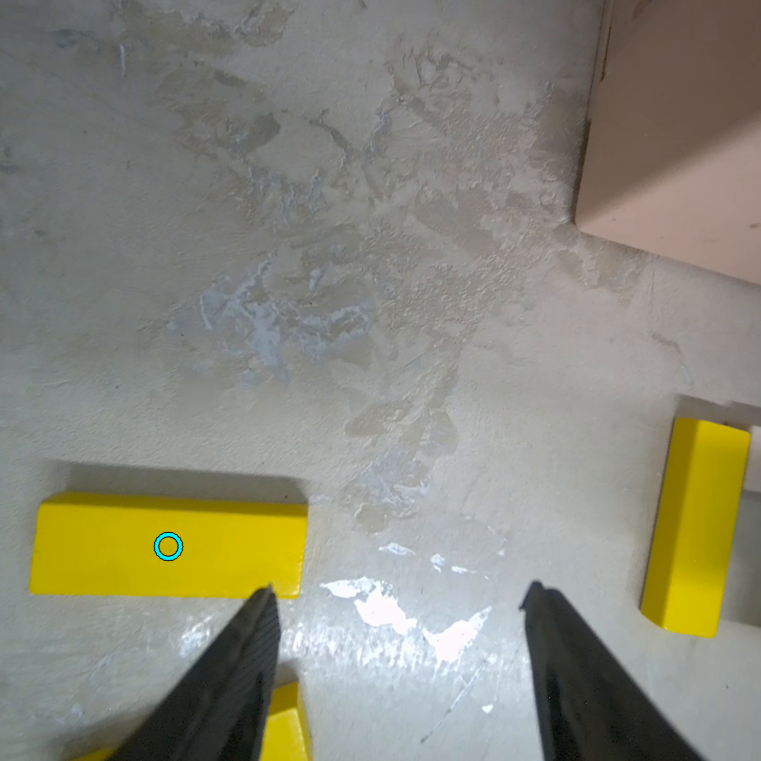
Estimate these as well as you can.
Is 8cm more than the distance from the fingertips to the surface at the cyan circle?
No
